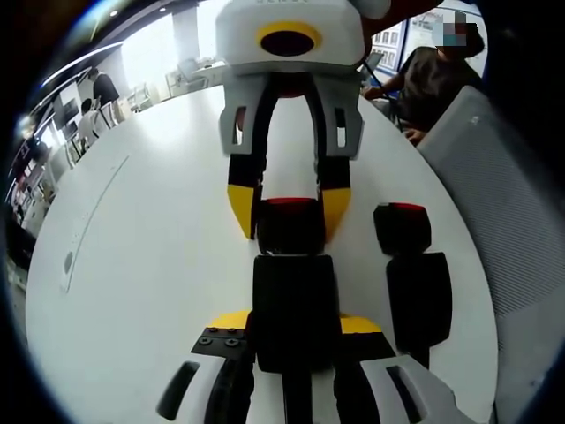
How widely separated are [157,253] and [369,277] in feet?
0.623

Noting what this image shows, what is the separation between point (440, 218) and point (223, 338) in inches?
9.53

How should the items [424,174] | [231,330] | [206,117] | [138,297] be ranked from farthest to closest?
[206,117] → [424,174] → [138,297] → [231,330]

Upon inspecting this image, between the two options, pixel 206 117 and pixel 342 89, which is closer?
pixel 342 89

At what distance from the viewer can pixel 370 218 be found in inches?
6.69

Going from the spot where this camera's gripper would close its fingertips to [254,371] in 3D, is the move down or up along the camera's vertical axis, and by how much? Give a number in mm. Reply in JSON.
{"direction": "down", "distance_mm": 41}

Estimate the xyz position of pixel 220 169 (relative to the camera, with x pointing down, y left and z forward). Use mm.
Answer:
(-68, 85, 208)

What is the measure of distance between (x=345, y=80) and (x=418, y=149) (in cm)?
26.4

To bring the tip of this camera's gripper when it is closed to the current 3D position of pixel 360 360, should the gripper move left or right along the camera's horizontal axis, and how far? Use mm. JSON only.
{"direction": "right", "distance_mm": 24}

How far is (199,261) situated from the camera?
0.466 ft

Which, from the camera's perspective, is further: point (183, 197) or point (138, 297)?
point (183, 197)

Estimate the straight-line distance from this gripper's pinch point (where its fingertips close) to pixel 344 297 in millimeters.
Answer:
39

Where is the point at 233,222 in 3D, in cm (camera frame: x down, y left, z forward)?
(-0.3, 5.2, 16.5)

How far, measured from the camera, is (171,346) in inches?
3.92

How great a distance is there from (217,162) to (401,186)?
23.2 cm

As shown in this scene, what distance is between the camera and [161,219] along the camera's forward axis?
165mm

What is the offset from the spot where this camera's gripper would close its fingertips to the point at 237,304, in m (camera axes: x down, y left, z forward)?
(-0.001, 0.042, 0.009)

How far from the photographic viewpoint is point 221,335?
2.87 inches

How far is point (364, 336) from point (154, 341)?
0.154 m

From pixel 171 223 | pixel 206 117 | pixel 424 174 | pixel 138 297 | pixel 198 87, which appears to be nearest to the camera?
pixel 138 297

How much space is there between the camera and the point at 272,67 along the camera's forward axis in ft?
0.275

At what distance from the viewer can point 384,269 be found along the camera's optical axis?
0.462 ft

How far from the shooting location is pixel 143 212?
171mm

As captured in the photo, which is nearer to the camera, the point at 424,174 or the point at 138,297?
the point at 138,297

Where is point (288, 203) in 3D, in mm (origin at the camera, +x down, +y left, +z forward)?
(-17, 2, 149)

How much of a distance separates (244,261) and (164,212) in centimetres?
11.2

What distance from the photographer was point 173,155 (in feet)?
0.761
